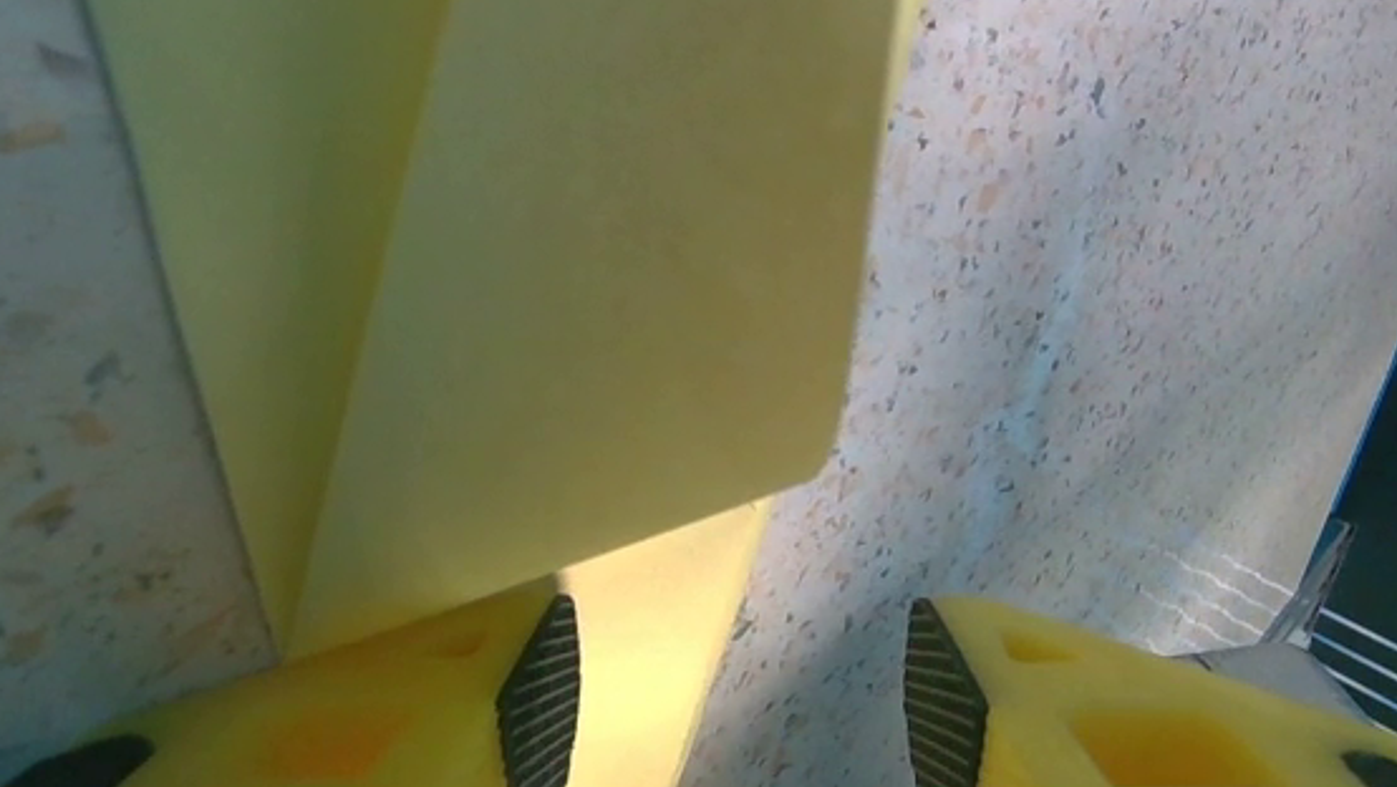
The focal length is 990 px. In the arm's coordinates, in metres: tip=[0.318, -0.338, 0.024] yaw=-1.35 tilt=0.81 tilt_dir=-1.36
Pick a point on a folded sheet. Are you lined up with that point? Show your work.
Folded sheet: pixel (629, 180)
Where the gripper would land if lowered straight down: (648, 570)
Error right in the image ≈ 0.000 m
Error up in the image ≈ 0.044 m
Image right, in the arm's axes = (cos(yaw), sin(yaw)) = (cos(-1.35), sin(-1.35)) = (0.219, -0.976)
Image up, in the arm's axes = (-sin(yaw), cos(yaw)) = (0.976, 0.219)
Move = error right * image right + error up * image up = 0.000 * (0.219, -0.976) + 0.044 * (0.976, 0.219) = (0.043, 0.010) m
New position = tip + move = (0.318, -0.338) + (0.043, 0.010) = (0.361, -0.328) m
Distance to move = sqrt(0.043^2 + 0.010^2) = 0.044 m
Lined up (within 0.02 m)? 0.044 >= 0.02, so no
